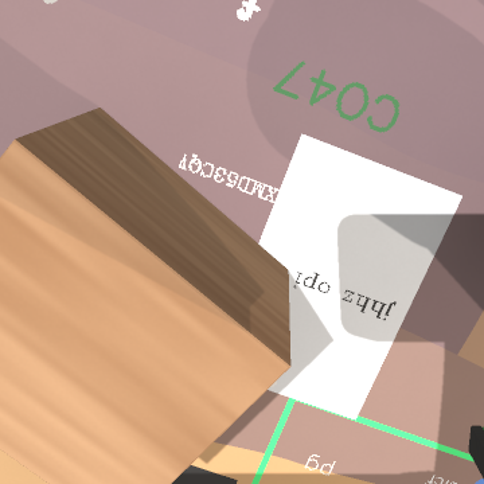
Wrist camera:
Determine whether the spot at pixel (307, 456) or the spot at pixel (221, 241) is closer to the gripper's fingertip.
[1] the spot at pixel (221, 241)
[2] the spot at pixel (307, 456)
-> 1
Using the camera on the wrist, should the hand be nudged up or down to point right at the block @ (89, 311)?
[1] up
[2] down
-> 1
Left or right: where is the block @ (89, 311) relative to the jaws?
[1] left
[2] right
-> 1
